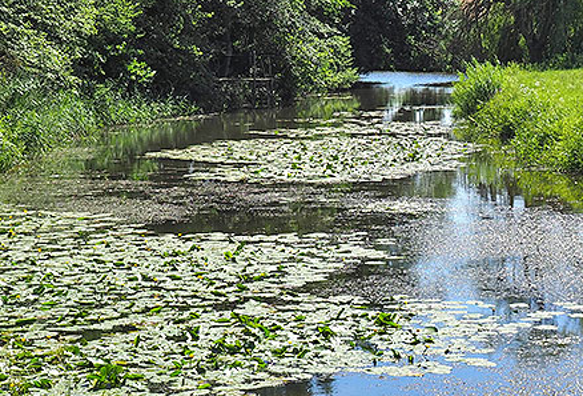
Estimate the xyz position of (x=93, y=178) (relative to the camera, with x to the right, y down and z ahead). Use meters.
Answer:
(-3.47, -0.36, 18.92)

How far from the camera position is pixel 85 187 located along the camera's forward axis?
1769 centimetres

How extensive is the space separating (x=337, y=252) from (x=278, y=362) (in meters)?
4.15

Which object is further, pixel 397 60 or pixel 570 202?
pixel 397 60

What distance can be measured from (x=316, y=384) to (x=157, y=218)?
7297mm

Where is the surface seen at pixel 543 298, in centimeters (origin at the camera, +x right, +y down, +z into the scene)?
(236, 93, 1001)

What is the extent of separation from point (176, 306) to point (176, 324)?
0.63m

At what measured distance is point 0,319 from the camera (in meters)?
9.20

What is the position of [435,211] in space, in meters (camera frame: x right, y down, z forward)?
(2.02, 0.18, 14.97)

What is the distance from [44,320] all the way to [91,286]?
122 centimetres

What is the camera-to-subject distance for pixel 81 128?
87.9 feet

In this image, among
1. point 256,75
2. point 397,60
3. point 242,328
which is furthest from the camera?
point 397,60

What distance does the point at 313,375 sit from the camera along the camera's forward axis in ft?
25.4

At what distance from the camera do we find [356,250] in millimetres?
12237

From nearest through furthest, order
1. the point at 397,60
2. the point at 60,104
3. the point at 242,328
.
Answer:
1. the point at 242,328
2. the point at 60,104
3. the point at 397,60

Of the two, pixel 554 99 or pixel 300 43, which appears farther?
pixel 300 43

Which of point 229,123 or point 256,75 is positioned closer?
point 229,123

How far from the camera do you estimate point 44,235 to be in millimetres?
13082

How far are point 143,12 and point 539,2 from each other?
2061 centimetres

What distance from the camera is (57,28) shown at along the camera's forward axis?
86.2 ft

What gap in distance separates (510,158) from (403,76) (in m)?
34.4

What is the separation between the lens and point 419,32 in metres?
58.5

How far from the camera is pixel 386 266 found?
37.5 ft
